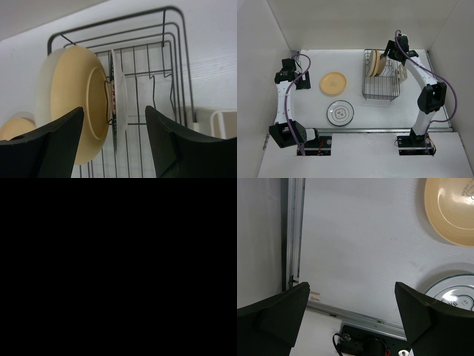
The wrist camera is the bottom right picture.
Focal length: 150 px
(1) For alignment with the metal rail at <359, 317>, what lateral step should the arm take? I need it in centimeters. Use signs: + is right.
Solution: 1.4
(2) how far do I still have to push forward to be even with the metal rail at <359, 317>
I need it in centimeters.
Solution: 6.4
